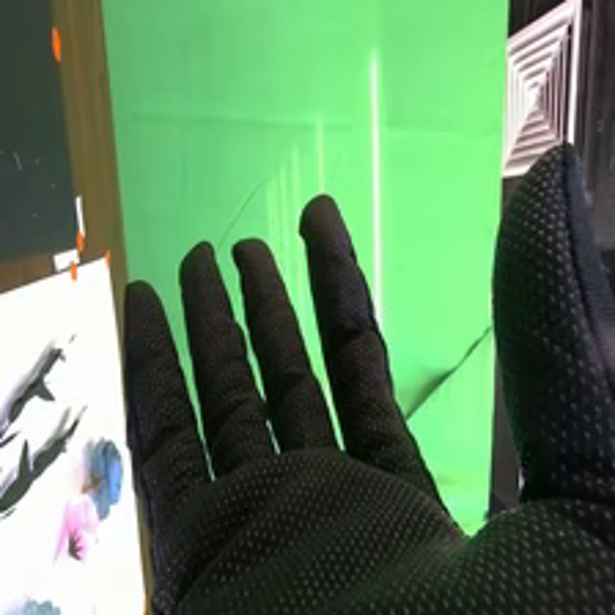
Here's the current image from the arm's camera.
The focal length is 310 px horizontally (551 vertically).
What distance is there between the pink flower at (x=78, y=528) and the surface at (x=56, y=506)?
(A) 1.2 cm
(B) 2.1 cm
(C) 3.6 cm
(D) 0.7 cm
C
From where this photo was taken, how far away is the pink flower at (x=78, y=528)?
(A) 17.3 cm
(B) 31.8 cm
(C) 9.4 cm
B
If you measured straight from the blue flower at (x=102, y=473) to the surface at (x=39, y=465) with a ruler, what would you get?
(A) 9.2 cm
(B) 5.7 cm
A
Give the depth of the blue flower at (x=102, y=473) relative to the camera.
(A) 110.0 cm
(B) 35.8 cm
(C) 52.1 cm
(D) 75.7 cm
B
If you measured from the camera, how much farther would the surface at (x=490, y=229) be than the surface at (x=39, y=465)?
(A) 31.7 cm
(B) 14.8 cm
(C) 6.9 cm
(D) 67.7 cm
A
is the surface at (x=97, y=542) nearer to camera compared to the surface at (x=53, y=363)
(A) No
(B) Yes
A
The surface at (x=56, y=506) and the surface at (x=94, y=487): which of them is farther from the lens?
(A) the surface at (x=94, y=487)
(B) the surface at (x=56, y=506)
A
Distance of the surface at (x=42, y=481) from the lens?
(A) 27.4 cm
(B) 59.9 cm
A
